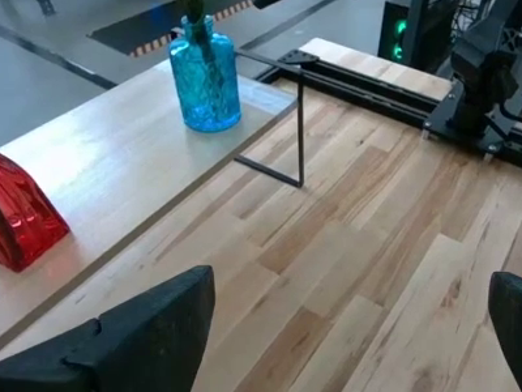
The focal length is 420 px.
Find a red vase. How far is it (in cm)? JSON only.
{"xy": [8, 218], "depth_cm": 30.6}
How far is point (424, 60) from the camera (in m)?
2.083
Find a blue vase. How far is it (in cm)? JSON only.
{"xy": [202, 56], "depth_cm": 40.8}
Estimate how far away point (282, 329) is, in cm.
46.1
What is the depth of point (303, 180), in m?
0.627
